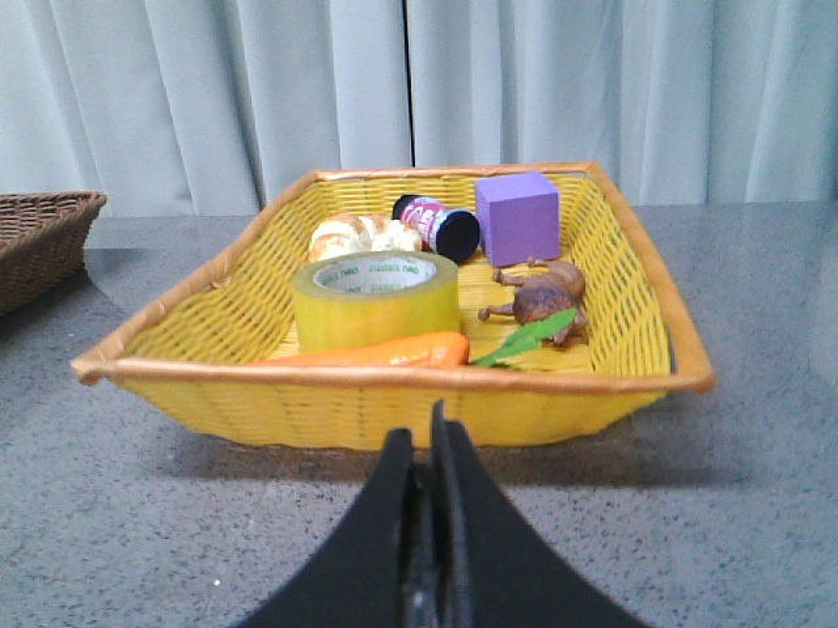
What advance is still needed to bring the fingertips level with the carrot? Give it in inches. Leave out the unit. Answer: 8
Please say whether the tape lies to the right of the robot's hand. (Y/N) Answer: N
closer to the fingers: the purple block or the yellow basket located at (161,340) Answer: yellow basket
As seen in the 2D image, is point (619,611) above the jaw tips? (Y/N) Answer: N
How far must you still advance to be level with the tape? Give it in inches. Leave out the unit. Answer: 10
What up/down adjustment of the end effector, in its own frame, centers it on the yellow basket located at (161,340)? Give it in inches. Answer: 3 down
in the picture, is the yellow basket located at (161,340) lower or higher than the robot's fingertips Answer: higher
